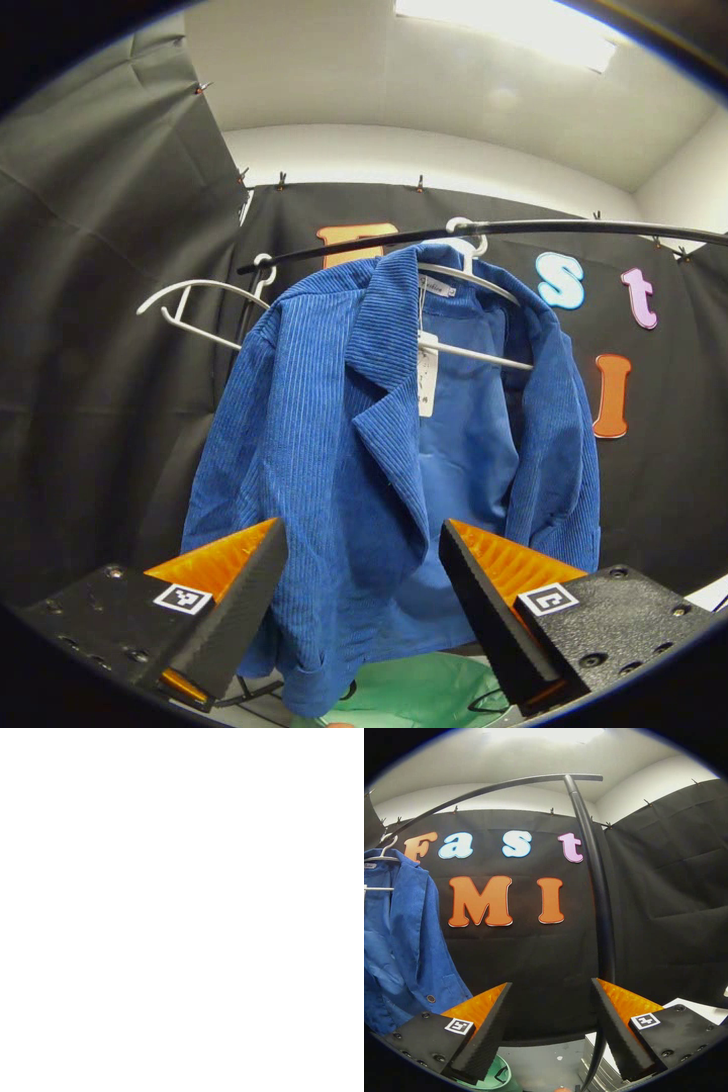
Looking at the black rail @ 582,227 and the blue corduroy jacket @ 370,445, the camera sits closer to the blue corduroy jacket.
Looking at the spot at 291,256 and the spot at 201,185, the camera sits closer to the spot at 291,256.
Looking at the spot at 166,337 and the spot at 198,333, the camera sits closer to the spot at 198,333.
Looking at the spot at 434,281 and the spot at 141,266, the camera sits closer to the spot at 434,281.
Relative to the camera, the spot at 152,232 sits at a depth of 62.3 cm.
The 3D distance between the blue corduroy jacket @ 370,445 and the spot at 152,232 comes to 79.9 cm.
